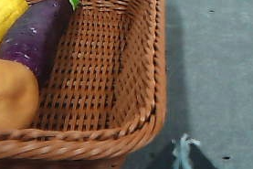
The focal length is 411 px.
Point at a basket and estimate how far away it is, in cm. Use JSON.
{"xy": [125, 92], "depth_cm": 29.8}
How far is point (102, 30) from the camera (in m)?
0.407
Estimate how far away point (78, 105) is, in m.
0.314
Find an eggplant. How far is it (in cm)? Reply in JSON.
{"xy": [36, 32], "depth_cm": 30.7}
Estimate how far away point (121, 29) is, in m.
0.410
